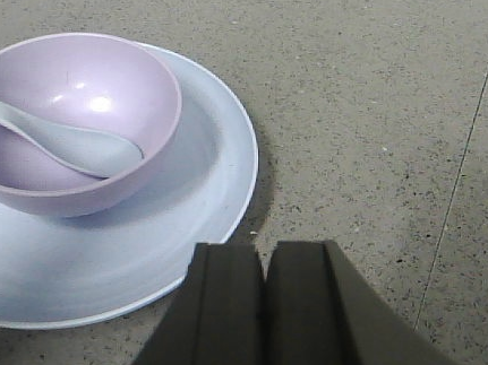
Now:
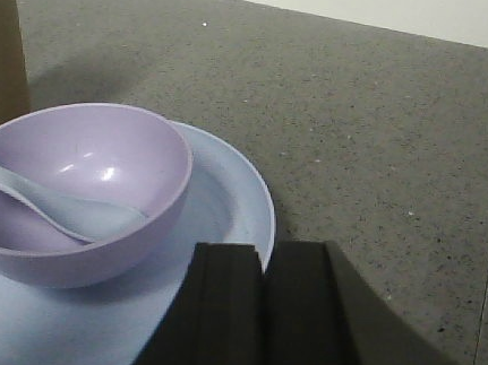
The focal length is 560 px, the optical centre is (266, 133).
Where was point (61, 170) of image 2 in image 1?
[54, 98]
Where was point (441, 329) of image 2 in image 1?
[399, 260]
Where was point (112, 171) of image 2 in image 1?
[104, 101]
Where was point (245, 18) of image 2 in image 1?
out of view
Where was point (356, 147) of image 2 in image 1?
[339, 78]
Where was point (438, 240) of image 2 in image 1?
[407, 176]
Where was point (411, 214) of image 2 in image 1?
[385, 149]
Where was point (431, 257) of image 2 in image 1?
[399, 192]
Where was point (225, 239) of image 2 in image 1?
[211, 170]
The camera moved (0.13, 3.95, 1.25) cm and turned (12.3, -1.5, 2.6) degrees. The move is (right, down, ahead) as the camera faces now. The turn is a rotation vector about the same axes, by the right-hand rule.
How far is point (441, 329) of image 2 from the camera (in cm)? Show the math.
Same point in image 1: (399, 260)
Lens distortion: small
Without the rotation = (399, 260) rotated by (-12.3, 1.5, -2.6) degrees = (434, 389)
Shift in y = 389 - 329 = 60 px
Pixels from centre = 389 - 133 = 256 px
Depth = (focal length · move down - pixels from centre · move ahead) / shift = (560 · 3.95 - 256 · 1.25) / 60 = (2212 - 320) / 60 = 1892 / 60 = 31.5 cm
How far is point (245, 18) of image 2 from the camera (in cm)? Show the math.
Same point in image 1: out of view, so can't triangulate
Estimated depth ≈ 65.0 cm
